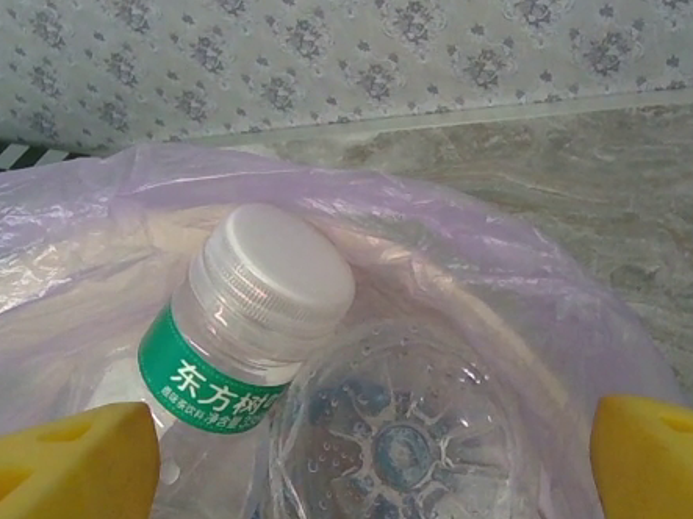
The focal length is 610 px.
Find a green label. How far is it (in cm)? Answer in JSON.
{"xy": [204, 399], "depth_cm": 14.9}
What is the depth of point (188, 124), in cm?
75.4
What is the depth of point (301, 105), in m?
0.70
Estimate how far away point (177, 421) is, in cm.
15.3
